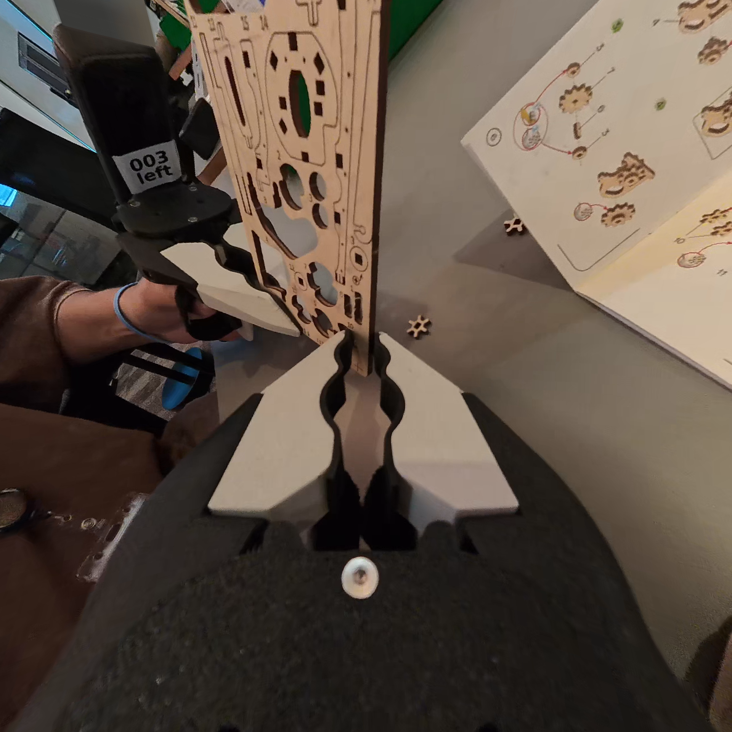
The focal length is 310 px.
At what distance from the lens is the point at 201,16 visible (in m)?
0.113

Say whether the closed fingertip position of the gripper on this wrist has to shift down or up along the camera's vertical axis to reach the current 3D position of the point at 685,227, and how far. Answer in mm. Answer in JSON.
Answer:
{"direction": "up", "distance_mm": 45}

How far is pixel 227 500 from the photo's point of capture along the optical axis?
65 millimetres

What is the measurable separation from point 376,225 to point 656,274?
0.125 metres

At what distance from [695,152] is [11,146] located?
5.248 feet

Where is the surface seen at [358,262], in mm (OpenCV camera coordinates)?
(-3, -40, 118)

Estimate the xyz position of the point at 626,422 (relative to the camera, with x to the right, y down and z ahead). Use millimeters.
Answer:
(103, 22, 122)

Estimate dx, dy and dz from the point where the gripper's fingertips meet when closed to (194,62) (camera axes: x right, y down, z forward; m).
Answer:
(-0.524, -0.912, 0.785)

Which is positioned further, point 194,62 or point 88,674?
point 194,62

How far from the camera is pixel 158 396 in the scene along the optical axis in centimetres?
191.7

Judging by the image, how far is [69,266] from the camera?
342.3 centimetres

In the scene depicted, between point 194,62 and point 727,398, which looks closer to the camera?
point 727,398

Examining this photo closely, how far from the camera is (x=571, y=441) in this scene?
0.425 feet

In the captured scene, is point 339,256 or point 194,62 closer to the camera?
point 339,256

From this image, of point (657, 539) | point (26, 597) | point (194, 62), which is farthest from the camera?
point (194, 62)

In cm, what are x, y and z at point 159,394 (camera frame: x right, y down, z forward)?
(-128.3, 17.4, 190.9)

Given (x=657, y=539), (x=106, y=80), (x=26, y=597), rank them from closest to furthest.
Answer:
(x=657, y=539) → (x=106, y=80) → (x=26, y=597)

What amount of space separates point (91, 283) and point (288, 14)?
4.823 m

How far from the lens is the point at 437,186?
240mm

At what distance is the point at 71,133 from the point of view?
3.616 m

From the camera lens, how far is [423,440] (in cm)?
7.9

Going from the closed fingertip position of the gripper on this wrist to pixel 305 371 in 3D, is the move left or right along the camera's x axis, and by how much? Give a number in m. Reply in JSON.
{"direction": "left", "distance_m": 0.020}

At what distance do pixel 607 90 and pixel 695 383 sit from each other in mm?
123

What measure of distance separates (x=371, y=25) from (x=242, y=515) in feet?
0.381

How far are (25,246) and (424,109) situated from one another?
465.7 centimetres

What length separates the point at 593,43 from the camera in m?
0.122

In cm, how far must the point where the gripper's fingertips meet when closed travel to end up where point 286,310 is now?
5.6
